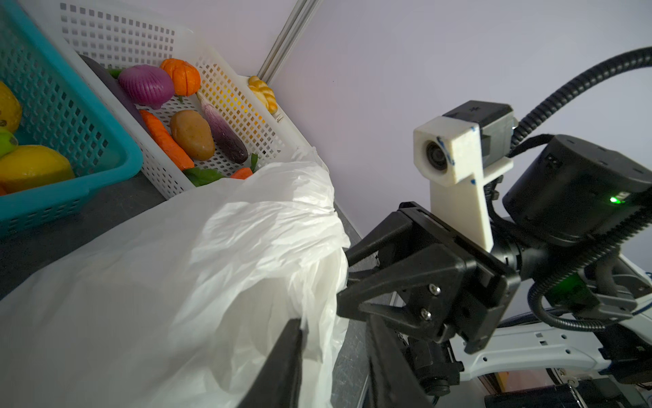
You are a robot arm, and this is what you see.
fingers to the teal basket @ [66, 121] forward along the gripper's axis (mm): 207
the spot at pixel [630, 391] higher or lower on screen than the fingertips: lower
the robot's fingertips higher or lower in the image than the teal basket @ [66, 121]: lower
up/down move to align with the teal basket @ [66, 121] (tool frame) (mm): up: 47
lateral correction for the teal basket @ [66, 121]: left
